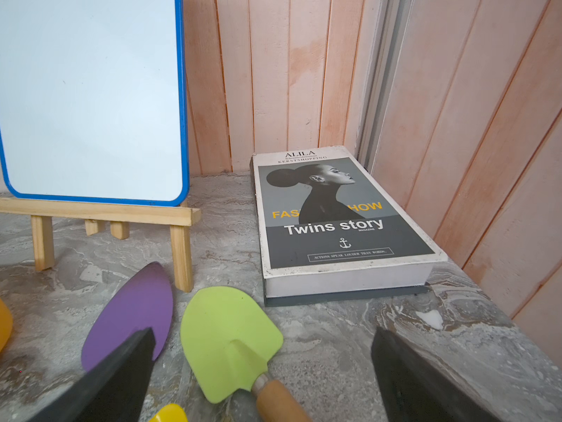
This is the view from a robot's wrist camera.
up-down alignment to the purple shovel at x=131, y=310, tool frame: 9.5 centimeters down
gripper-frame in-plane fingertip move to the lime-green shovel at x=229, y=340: 3.2 centimeters left, then 10.1 centimeters down
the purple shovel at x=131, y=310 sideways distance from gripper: 13.0 centimeters left
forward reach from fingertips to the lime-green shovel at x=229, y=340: 7.4 centimeters
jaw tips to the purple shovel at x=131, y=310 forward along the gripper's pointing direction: 9.8 centimeters
